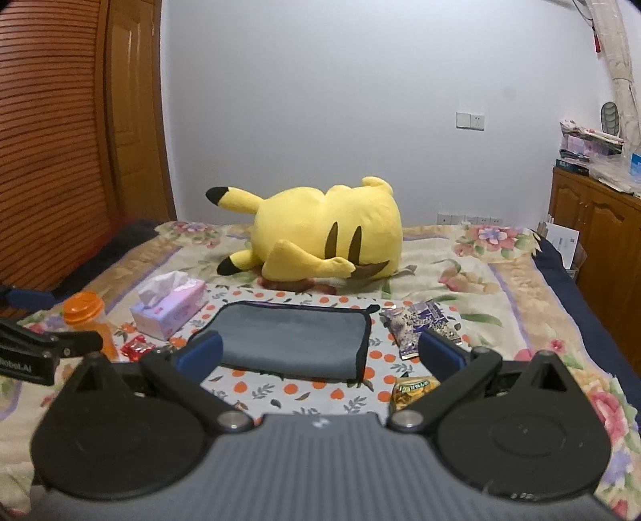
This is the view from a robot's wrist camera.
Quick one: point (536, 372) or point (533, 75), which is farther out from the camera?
point (533, 75)
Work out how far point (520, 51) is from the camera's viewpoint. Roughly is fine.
It's 111 centimetres away.
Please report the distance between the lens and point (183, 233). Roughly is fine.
103 centimetres, roughly.
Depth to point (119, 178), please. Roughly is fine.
Approximately 89 centimetres.
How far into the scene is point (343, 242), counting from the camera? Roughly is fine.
Close to 68 centimetres.
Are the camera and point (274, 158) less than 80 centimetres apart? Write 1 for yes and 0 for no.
0
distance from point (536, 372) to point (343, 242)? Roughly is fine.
Around 62 centimetres, point to point.
